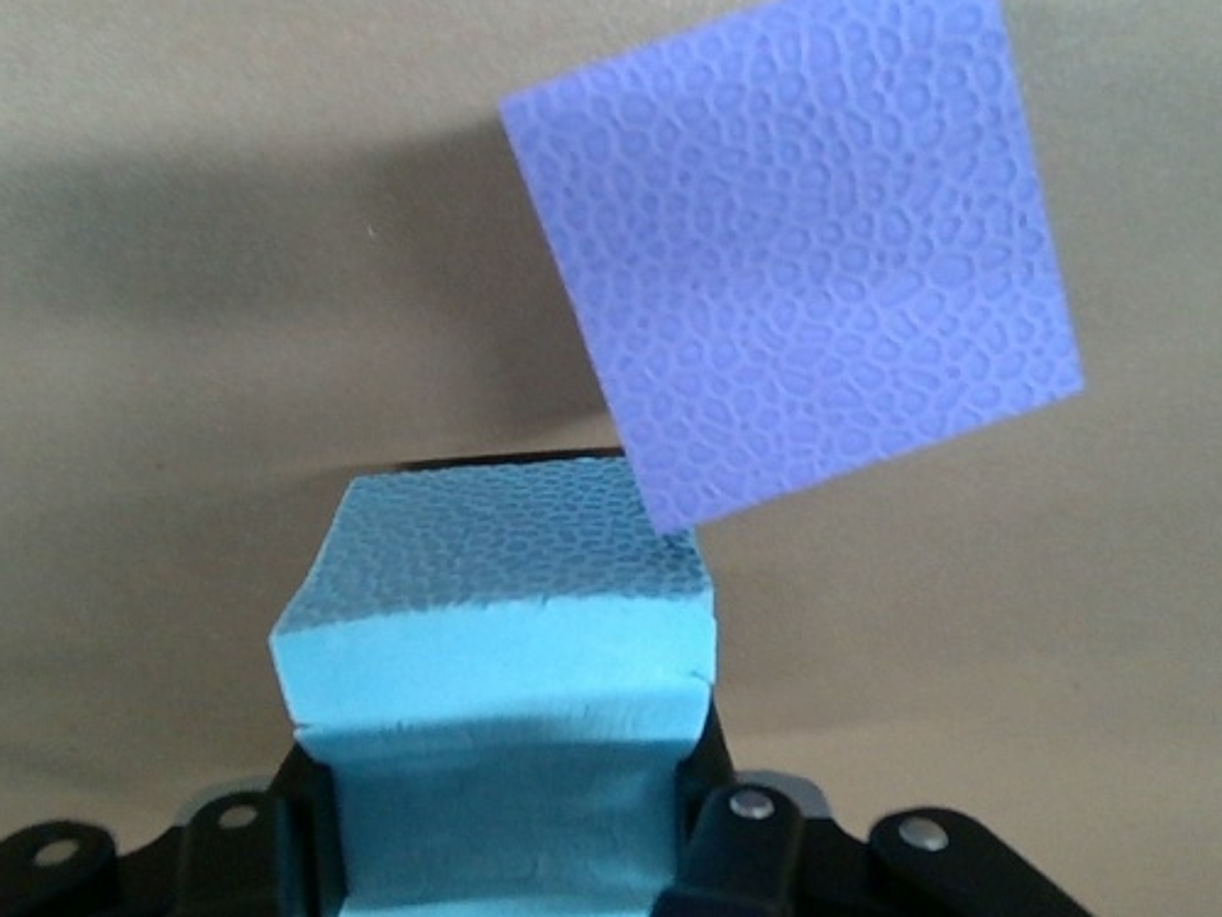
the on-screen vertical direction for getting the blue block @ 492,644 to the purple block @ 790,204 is up
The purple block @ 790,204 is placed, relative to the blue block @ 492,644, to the right in this shot.
